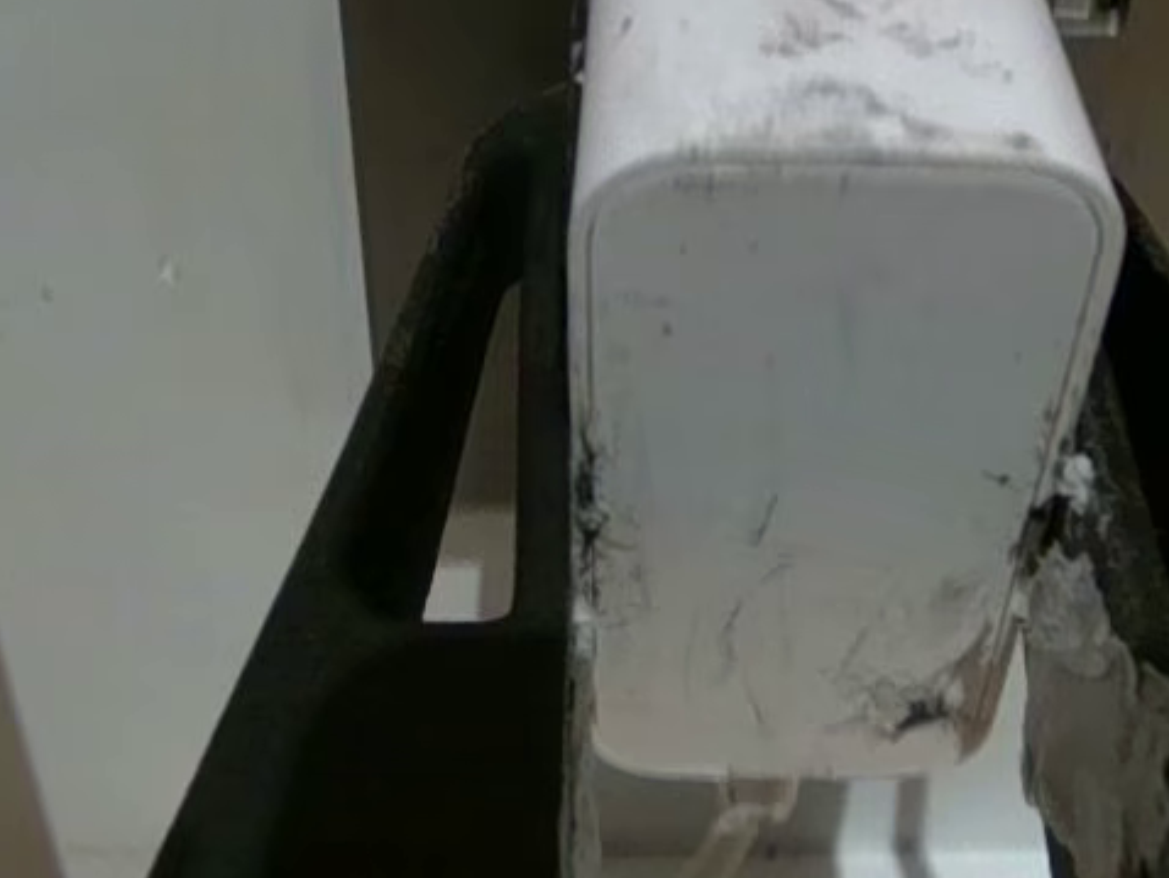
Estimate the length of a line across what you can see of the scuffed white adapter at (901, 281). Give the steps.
True size ≈ 3.1 cm
Endpoints: (570, 274), (1115, 286)
Size in pixels = √((1115 - 570)² + (286 - 274)²) = 545 px
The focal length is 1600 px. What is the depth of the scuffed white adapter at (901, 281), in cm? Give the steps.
Depth = focal length · true size / size in pixels = 1600 · 3.1 / 545 = 9.1 cm
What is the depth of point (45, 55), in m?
0.14
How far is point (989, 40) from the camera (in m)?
0.09
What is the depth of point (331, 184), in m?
0.15
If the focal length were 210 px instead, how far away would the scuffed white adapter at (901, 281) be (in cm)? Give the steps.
Depth = focal length · true size / size in pixels = 210 · 3.1 / 545 = 1.2 cm
